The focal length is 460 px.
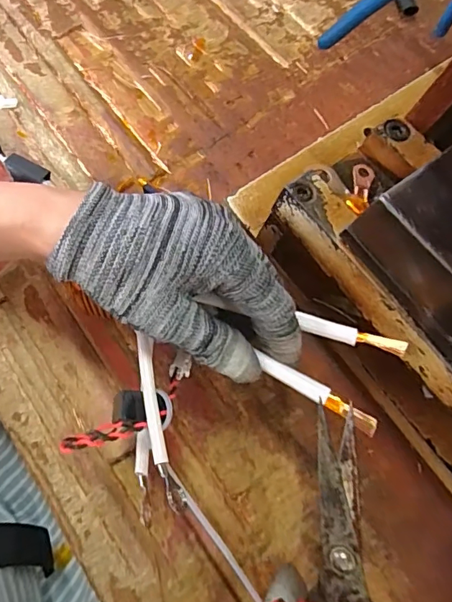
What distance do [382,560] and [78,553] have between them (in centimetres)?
15.9

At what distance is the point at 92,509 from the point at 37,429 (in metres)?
0.051

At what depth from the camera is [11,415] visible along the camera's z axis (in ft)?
0.880

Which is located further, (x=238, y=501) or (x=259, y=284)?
(x=238, y=501)

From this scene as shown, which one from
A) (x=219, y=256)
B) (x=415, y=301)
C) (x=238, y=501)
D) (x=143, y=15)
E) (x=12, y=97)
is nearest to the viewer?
(x=219, y=256)

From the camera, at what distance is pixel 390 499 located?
30.4cm

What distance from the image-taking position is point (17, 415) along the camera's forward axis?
26.9 cm

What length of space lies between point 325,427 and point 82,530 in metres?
0.141

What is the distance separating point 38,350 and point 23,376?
17 millimetres

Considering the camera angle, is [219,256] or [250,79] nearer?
[219,256]

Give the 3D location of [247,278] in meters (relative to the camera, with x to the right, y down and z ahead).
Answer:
(0.008, -0.012, 0.214)

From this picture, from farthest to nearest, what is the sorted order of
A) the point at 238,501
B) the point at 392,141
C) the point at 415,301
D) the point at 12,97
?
the point at 12,97, the point at 238,501, the point at 392,141, the point at 415,301

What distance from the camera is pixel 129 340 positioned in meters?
0.295

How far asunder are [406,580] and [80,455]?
0.179 metres

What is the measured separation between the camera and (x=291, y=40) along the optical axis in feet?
1.217

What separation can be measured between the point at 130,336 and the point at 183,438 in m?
0.065

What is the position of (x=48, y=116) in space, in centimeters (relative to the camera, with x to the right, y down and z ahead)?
(-13.8, -14.2, 31.7)

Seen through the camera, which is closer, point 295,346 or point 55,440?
point 295,346

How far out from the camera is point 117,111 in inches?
12.97

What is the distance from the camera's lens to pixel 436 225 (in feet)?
0.663

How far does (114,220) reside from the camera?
0.203 metres

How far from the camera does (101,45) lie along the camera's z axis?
0.339m

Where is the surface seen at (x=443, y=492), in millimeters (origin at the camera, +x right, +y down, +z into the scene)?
(115, 99, 311)
